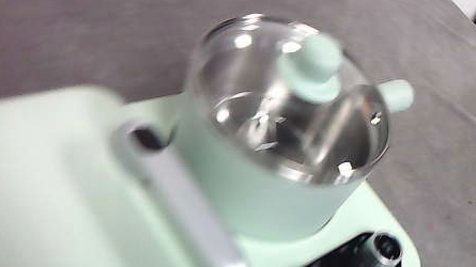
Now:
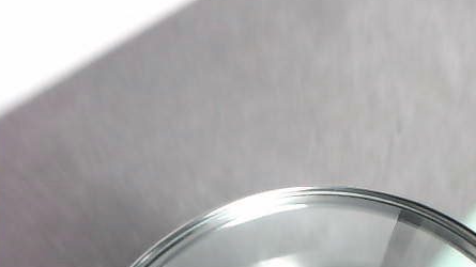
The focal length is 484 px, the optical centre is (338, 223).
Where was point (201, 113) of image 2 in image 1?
out of view
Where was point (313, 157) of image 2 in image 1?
hidden
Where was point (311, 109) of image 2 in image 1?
hidden
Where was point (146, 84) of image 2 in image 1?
out of view
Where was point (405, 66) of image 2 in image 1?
[375, 40]
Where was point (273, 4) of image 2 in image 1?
out of view
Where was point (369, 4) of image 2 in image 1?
out of view
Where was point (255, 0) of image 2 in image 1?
out of view
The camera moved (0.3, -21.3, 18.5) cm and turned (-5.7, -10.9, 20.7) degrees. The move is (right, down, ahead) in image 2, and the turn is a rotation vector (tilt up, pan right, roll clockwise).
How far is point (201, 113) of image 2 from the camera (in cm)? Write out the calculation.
In image 1: out of view, so can't triangulate
Depth ≈ 45.6 cm
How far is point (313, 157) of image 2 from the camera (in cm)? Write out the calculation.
In image 1: hidden, so can't triangulate
Depth ≈ 44.1 cm
